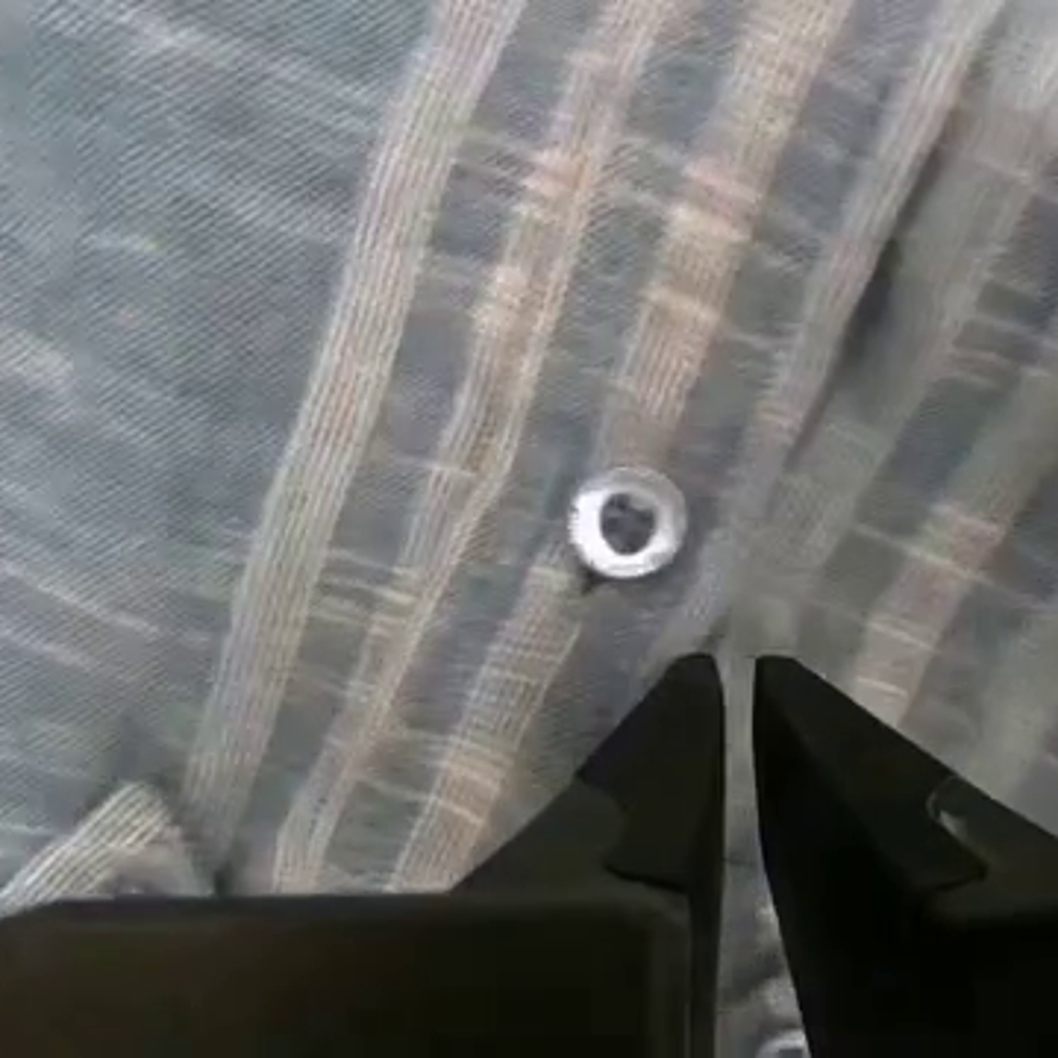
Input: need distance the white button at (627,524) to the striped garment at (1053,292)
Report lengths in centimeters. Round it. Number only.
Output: 5
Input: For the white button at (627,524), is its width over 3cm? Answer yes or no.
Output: no
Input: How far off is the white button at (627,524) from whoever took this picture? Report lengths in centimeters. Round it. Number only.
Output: 11
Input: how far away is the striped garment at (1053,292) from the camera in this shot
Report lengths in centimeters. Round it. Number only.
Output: 10
